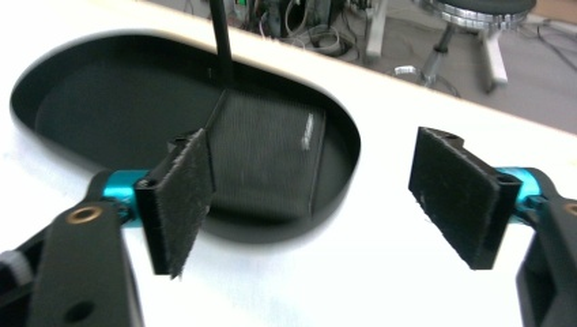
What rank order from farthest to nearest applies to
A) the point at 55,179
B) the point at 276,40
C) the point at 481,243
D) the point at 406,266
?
the point at 276,40
the point at 55,179
the point at 406,266
the point at 481,243

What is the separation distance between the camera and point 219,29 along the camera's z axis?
24.4cm

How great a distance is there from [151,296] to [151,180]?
137 millimetres

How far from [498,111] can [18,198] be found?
1.545 meters

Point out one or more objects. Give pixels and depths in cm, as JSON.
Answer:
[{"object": "flat black pouch", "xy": [266, 157], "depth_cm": 22.8}, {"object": "black oval tray", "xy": [82, 102], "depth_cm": 27.2}]

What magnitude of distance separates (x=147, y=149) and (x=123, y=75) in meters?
0.107

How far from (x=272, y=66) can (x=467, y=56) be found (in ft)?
5.104

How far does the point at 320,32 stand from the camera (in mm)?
1557

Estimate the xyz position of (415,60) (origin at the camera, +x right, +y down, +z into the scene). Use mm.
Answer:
(633, -507, 1460)

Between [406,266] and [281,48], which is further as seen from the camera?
[281,48]

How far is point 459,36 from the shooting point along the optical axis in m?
1.631

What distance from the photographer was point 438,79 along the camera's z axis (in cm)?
127.7

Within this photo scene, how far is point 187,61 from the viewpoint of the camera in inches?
11.95

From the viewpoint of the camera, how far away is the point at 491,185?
7.4 centimetres

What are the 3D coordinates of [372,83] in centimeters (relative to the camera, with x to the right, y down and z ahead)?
(9.7, -9.2, 34.2)

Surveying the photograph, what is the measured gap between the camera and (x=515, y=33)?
1.690 metres

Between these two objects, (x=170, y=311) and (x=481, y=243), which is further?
(x=170, y=311)

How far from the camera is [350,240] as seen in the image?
208mm
